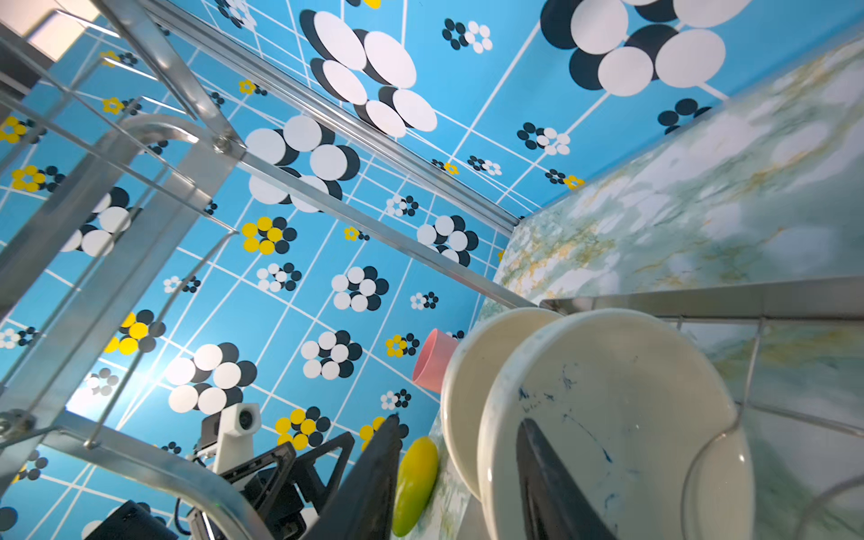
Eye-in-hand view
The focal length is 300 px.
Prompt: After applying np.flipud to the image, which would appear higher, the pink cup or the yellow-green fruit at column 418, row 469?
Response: the yellow-green fruit

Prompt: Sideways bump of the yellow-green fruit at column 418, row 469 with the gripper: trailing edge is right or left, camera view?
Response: right

